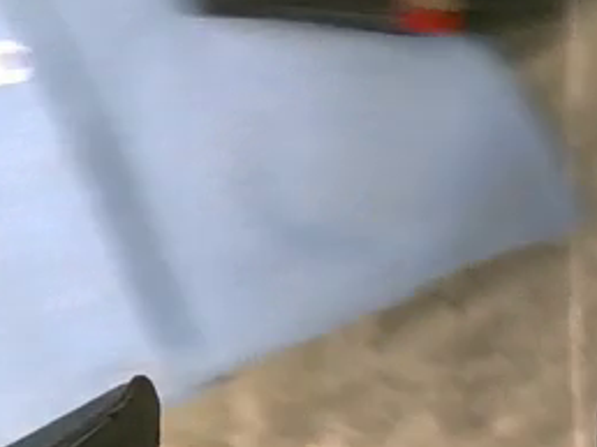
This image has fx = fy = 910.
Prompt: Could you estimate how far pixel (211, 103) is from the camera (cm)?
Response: 27.3

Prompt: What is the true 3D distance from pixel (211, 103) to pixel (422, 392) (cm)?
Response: 10.8

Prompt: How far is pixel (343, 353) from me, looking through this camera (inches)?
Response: 10.9

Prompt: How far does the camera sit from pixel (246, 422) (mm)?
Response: 278

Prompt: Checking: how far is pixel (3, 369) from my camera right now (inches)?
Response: 10.9

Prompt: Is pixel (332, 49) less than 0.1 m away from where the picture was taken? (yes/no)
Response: no

